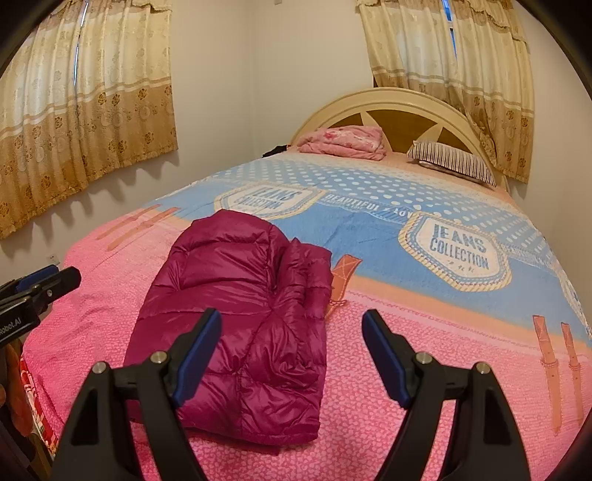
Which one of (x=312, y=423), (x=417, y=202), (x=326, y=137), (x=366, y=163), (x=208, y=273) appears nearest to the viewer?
(x=312, y=423)

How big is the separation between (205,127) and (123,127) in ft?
2.561

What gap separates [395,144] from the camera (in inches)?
56.14

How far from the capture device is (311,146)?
4.360 ft

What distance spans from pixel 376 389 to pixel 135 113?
180.0 cm

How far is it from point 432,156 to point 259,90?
5.665ft

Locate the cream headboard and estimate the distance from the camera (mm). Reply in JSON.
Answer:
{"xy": [400, 107], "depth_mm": 1264}

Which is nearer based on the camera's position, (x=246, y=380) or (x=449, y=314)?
(x=246, y=380)

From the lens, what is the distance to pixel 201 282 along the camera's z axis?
8.34 inches

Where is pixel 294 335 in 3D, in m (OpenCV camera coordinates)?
(0.003, 0.058, 0.152)

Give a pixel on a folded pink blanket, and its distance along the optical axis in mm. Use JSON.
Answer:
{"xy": [344, 143], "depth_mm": 1285}

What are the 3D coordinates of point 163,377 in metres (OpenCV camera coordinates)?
(-0.044, 0.043, 0.061)

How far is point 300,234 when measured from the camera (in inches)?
18.11

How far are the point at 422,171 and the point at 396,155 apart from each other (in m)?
0.372

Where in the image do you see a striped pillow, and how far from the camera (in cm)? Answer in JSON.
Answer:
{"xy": [451, 163], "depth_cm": 102.8}

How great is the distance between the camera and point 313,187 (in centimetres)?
72.1

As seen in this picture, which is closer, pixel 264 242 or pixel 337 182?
pixel 264 242

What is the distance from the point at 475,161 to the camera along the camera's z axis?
3.173 ft

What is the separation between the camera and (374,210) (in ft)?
1.871

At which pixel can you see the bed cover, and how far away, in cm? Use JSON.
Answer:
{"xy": [370, 222], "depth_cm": 50.7}

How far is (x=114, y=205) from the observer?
123.9 centimetres
